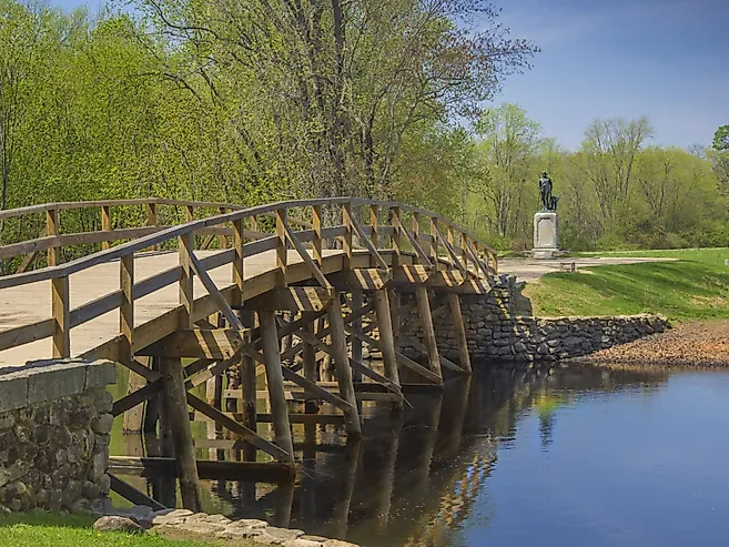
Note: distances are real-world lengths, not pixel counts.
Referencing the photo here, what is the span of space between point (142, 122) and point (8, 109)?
4728 millimetres

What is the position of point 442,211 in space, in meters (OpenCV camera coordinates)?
(2.79, -2.23, 38.87)

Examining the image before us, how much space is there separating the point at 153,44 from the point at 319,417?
20.8 meters

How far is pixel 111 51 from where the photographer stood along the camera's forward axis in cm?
3712

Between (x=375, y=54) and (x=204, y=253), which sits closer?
(x=204, y=253)

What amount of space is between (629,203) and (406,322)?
151ft

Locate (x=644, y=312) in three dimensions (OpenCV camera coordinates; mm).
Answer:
(8358, 1161, 32211)

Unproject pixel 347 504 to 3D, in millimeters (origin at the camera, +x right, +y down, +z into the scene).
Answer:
(-219, 3044, 14279)

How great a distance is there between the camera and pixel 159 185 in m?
30.0

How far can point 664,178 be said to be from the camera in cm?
7417

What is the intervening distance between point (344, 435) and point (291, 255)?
137 inches

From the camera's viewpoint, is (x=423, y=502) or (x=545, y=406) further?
(x=545, y=406)

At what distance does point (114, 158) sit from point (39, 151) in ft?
7.66

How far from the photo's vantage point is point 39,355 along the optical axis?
10.6 metres

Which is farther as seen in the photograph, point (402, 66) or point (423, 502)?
point (402, 66)

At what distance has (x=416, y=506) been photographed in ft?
46.4

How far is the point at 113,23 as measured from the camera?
35044 millimetres

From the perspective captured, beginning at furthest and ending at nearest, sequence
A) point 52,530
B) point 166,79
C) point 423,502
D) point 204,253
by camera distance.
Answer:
point 166,79
point 204,253
point 423,502
point 52,530

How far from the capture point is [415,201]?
32448mm

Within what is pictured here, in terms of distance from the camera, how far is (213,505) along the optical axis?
14.0 metres

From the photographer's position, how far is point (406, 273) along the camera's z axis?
2244cm

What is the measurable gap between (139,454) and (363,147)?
41.3 ft

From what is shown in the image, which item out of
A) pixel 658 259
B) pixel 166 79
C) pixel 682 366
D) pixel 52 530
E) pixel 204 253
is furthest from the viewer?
pixel 658 259
